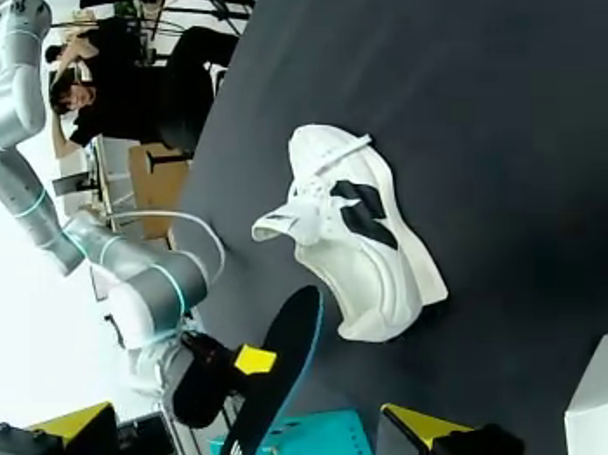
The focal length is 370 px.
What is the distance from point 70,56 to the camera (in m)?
1.61

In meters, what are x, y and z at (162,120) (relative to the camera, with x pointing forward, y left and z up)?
(1.680, 0.682, 0.549)

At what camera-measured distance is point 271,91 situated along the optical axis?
0.59m

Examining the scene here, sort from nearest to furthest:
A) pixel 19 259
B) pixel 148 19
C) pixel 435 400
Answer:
pixel 435 400 < pixel 148 19 < pixel 19 259

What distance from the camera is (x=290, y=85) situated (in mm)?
551

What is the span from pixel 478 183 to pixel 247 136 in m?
0.46

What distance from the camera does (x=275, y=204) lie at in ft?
2.10

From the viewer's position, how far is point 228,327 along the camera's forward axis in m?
0.90

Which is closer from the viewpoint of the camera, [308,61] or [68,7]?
[308,61]

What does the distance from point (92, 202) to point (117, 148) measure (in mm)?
667

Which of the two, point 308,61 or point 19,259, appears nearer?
point 308,61

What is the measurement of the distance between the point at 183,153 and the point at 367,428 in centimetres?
176.9

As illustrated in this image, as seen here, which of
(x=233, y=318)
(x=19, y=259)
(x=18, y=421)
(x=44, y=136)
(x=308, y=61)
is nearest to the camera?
(x=308, y=61)

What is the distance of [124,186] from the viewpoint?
10.483 ft

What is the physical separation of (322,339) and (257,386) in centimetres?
25.1

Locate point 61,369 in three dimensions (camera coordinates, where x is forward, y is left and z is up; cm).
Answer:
(249.5, 207.8, -119.4)

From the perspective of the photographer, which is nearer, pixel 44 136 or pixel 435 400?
pixel 435 400

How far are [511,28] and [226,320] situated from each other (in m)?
0.87

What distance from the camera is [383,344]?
467mm

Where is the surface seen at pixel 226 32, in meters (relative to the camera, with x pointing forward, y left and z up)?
(2.281, 0.485, 1.388)

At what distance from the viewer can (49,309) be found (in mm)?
2679

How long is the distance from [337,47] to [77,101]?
1.93 m

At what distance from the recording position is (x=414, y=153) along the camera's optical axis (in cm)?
39.4
